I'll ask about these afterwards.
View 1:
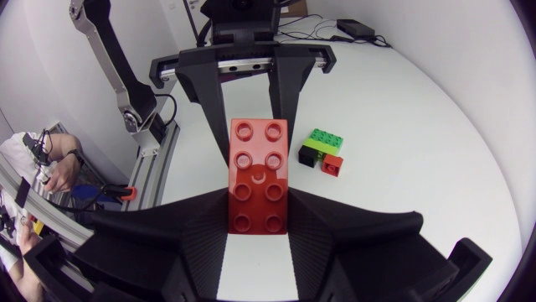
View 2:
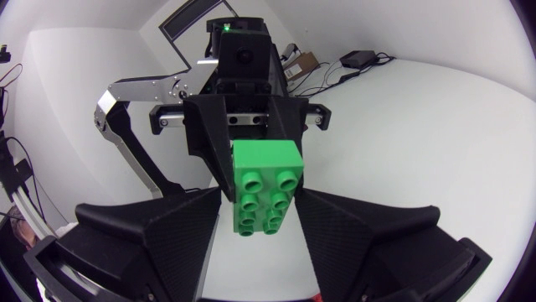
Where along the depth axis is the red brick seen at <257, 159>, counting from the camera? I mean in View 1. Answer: 99 mm
